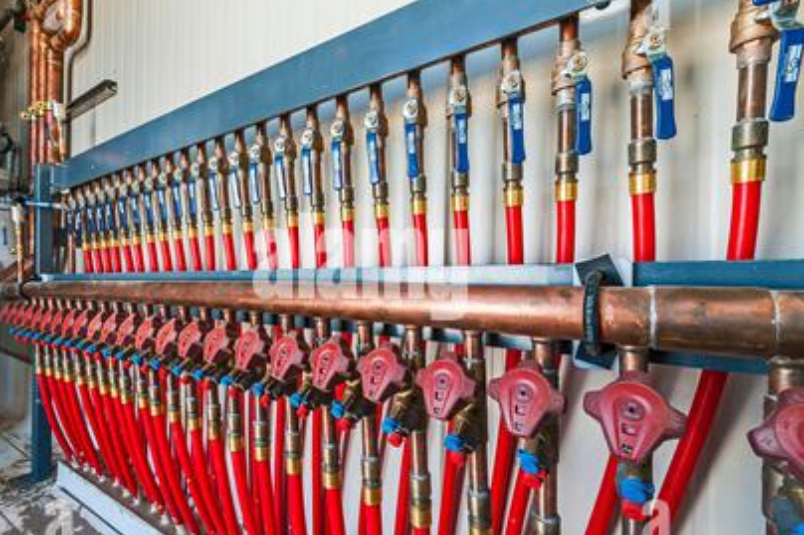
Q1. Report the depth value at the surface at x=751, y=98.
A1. 16.5 in

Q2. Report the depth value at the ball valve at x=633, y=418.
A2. 16.3 in

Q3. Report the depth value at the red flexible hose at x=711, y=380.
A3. 18.6 in

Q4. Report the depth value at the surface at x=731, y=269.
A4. 16.5 in

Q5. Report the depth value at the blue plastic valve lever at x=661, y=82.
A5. 17.8 in

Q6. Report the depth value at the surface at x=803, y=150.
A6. 18.6 in

